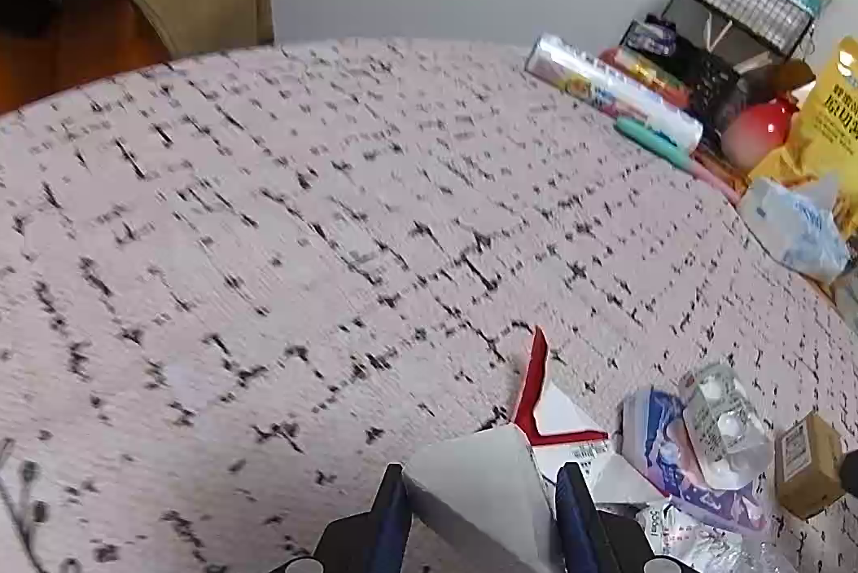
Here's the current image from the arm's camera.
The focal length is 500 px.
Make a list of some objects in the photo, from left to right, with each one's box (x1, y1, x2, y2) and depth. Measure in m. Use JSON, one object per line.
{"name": "purple plastic package", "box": [622, 388, 770, 536], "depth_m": 0.181}
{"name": "small brown cardboard box", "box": [775, 411, 843, 520], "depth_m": 0.207}

